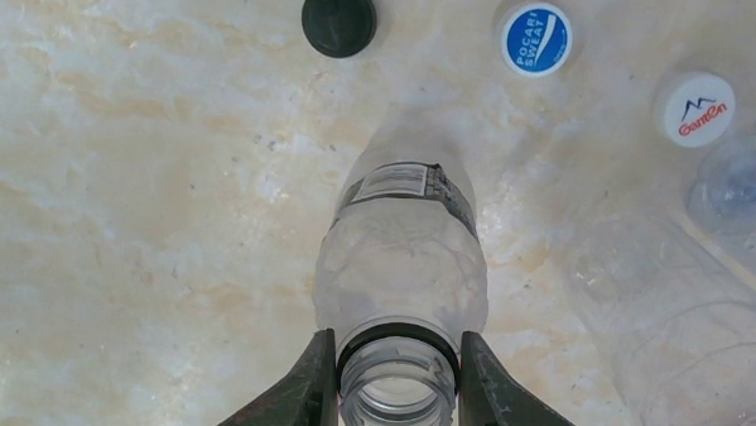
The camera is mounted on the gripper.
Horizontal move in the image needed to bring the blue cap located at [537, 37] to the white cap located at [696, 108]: right.
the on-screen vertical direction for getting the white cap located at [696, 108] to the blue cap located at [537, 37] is up
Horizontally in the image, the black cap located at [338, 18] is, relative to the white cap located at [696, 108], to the left.
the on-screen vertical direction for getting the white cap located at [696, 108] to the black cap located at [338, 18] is up
